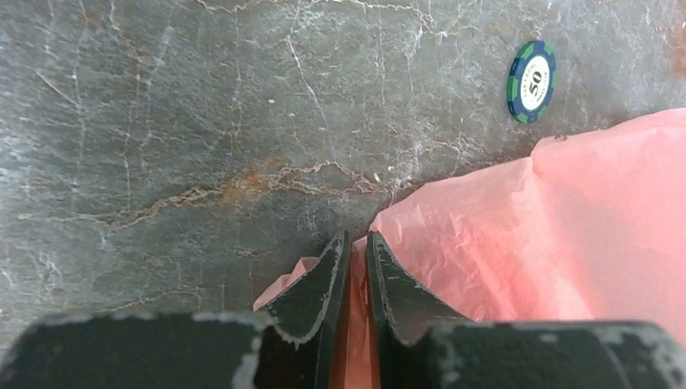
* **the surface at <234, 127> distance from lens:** 11.7 centimetres
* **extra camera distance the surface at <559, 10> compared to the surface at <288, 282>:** 5.8 centimetres
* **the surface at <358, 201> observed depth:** 15.3 centimetres
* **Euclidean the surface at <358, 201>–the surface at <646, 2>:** 25.8 centimetres
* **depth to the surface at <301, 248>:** 14.3 centimetres
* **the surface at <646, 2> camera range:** 26.0 centimetres
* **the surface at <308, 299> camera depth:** 8.6 centimetres
